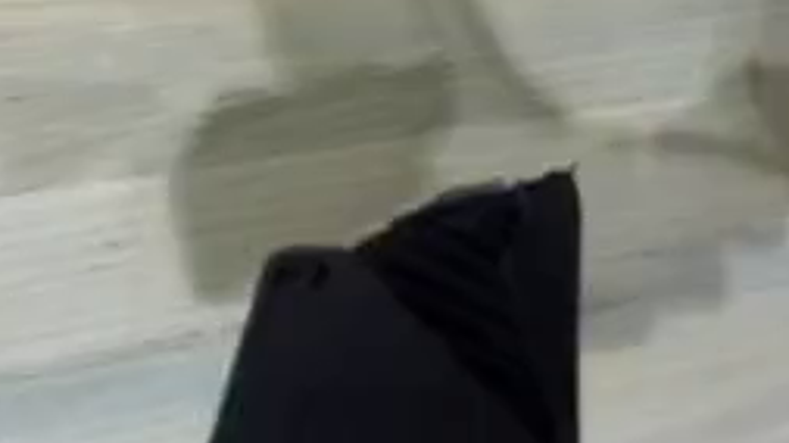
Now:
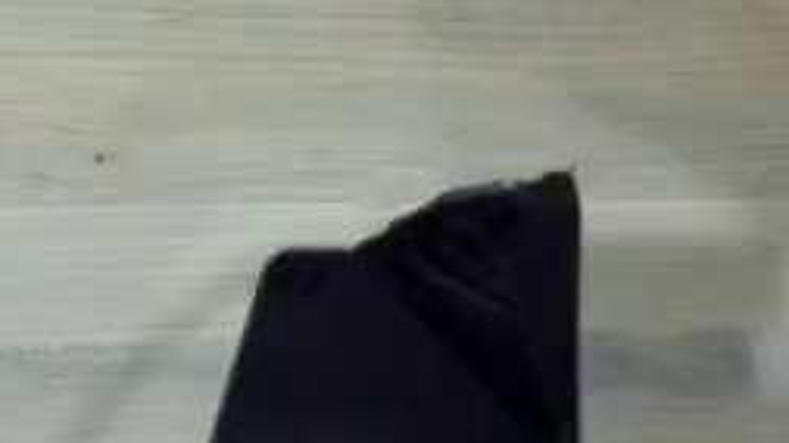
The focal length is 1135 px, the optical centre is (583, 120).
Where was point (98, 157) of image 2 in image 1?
out of view
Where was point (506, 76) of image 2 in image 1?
[67, 15]
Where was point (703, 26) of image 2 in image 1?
out of view
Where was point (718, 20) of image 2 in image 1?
out of view
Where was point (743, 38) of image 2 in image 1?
out of view
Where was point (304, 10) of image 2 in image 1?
out of view
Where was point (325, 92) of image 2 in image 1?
out of view
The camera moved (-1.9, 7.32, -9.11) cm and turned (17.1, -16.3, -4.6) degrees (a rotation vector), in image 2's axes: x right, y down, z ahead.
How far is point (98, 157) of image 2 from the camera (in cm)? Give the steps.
Match in image 1: out of view, so can't triangulate
Depth ≈ 39.1 cm
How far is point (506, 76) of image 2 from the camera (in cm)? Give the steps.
Match in image 1: (67, 15)
Lens distortion: small
With the camera's turn undone = (67, 15) rotated by (-17.1, 16.3, 4.6) degrees = (414, 328)
Parallax in y = 328 - 76 = 252 px
Pixels from centre = 328 - 120 = 208 px
Depth = (focal length * move down - pixels from centre * move ahead) / parallax = (1135 * 7.32 - 208 * (-9.11)) / 252 = (8308.2 - (-1894.88)) / 252 = 10203.08 / 252 = 40.5 cm
